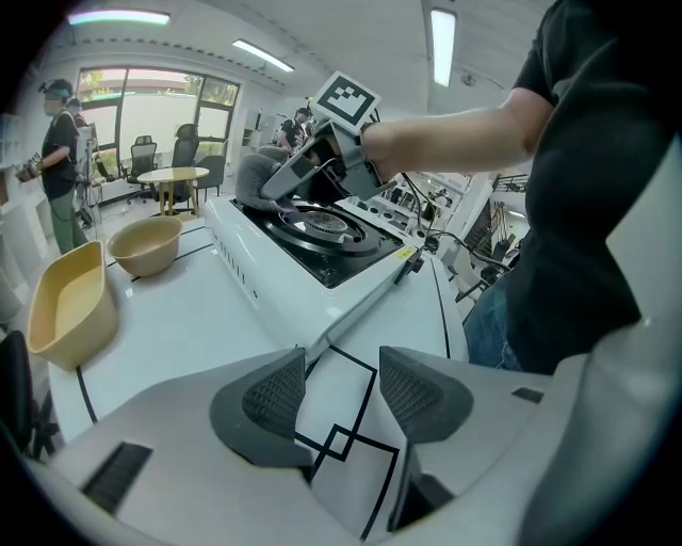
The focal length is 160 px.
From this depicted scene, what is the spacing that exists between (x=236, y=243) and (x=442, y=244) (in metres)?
3.941

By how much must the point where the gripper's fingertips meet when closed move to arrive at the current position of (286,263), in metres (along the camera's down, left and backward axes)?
(-0.061, 0.066, -0.051)

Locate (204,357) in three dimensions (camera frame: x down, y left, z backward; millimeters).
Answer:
(91, 144, -125)

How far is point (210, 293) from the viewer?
0.183 metres

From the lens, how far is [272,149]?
17.7 centimetres

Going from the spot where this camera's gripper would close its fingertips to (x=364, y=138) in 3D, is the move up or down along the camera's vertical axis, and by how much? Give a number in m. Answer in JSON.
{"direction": "up", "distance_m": 0.217}

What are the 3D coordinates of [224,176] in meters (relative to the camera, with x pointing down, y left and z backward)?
(-2.327, 2.902, -3.103)

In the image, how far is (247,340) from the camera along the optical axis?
16.0cm

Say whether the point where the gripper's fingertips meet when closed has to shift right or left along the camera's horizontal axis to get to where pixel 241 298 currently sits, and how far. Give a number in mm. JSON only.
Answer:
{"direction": "left", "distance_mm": 147}

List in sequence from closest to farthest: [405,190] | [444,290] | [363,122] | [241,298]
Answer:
[363,122]
[241,298]
[444,290]
[405,190]

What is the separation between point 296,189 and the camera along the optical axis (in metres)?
0.211

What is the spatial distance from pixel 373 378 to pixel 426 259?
54.8cm

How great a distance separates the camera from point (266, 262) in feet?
0.506

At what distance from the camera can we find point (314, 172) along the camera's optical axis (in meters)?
0.177

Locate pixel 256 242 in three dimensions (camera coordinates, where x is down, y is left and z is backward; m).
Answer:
(-0.032, 0.099, -0.170)

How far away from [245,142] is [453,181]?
481.7 centimetres

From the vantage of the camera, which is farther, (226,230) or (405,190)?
(405,190)

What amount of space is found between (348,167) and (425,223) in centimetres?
356.6

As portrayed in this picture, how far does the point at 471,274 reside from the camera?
1379 mm

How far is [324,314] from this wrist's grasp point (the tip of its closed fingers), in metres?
0.036

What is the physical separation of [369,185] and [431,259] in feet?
1.770

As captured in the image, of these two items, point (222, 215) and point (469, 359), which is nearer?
point (222, 215)

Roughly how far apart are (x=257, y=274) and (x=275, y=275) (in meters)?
0.020

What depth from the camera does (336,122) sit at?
0.143 meters

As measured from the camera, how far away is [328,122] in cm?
14.5

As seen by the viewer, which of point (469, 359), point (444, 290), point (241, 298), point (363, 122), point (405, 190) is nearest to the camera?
point (363, 122)

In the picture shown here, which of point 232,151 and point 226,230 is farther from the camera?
point 232,151
